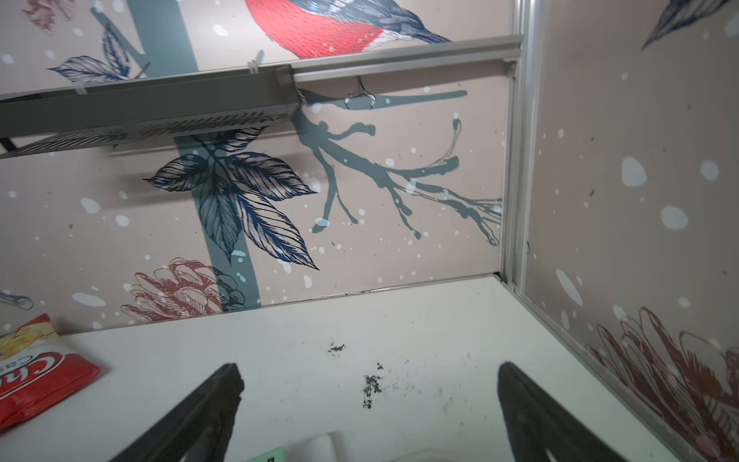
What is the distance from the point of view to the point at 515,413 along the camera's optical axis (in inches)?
3.22

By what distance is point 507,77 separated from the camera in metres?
0.483

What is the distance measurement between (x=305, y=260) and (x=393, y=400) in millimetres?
334

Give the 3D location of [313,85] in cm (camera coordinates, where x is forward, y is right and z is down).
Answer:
(48.6, -10.3, -24.8)

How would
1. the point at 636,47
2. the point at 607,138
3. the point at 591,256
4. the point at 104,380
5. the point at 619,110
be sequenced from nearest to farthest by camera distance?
the point at 636,47
the point at 619,110
the point at 607,138
the point at 591,256
the point at 104,380

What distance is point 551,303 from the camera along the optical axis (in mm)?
485

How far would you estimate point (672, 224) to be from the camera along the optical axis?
0.267 metres

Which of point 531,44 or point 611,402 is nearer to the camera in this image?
point 611,402

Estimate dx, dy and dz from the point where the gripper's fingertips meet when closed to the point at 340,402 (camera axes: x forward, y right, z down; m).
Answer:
(0.239, -0.035, 0.161)

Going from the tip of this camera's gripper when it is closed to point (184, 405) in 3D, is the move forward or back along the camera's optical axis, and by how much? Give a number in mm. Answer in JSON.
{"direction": "back", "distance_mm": 22}

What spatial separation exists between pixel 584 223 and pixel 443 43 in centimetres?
34.6

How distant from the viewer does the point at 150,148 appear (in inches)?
19.74

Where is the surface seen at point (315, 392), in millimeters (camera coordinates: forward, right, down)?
(352, -72, 210)

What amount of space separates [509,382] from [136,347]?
637mm

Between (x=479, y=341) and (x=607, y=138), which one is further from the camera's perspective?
(x=479, y=341)

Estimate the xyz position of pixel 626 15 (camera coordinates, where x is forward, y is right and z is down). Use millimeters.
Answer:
(283, 283, -217)

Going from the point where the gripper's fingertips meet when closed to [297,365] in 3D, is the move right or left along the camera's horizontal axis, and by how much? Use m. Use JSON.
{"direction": "left", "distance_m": 0.108}

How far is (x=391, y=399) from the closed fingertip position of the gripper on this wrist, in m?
0.284

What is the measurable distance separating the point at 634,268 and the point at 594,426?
17.8cm

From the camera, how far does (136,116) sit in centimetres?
33.2

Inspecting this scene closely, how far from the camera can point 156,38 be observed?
452 millimetres

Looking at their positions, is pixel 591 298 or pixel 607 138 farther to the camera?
pixel 591 298

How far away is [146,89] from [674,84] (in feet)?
1.876

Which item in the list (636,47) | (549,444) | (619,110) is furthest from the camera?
(619,110)

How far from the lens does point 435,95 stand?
49.4 centimetres

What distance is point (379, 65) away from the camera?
1.437 ft

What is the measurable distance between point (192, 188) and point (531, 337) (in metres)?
0.662
